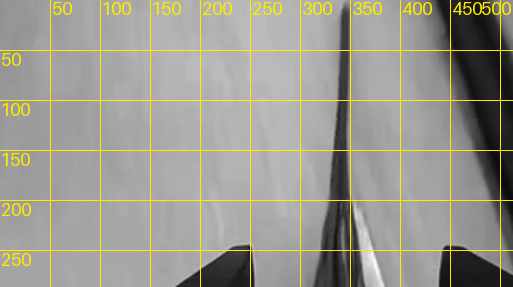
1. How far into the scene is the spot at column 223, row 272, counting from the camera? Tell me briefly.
About 0.086 m from the camera.
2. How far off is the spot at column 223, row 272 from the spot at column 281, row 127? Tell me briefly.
Approximately 0.169 m.
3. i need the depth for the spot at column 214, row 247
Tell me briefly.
Close to 0.235 m.
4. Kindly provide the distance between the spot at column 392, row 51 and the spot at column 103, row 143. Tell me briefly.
Around 0.159 m, point to point.
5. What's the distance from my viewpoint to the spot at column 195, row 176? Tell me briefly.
Maybe 0.249 m.
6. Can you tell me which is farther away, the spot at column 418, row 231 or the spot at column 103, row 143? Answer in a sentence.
The more distant is the spot at column 103, row 143.
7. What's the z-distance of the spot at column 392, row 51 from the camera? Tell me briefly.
Around 0.257 m.
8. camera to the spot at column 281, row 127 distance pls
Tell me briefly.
Depth: 0.252 m.
